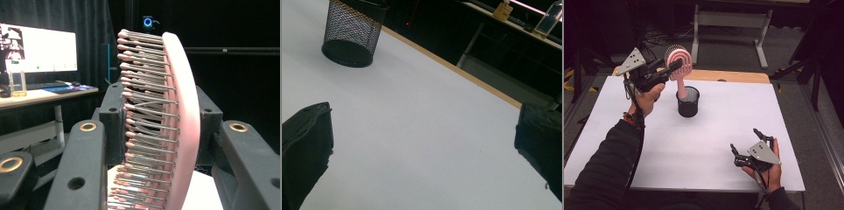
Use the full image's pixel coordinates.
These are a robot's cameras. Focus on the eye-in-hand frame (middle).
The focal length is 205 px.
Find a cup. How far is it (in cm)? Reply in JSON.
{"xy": [349, 26], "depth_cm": 27.9}
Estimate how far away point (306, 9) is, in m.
0.440
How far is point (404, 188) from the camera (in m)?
0.179
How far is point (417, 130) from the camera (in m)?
0.249
